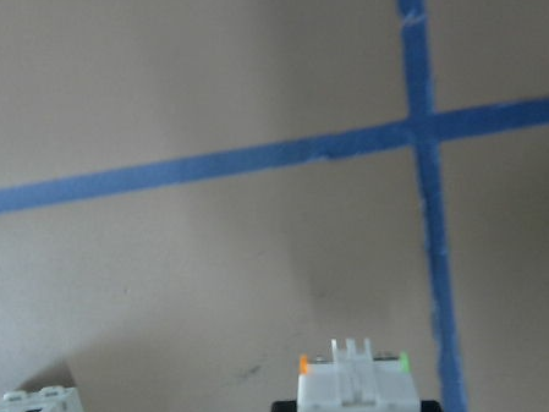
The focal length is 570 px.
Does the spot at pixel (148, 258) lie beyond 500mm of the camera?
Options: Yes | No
No

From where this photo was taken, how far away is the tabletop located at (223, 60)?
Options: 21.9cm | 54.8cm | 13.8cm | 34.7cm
21.9cm

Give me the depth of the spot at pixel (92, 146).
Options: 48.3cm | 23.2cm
23.2cm

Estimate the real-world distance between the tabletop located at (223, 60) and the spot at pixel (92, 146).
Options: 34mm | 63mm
63mm

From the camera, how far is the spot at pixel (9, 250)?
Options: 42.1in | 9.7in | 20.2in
9.7in

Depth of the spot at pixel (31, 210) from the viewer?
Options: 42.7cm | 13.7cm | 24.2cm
24.2cm

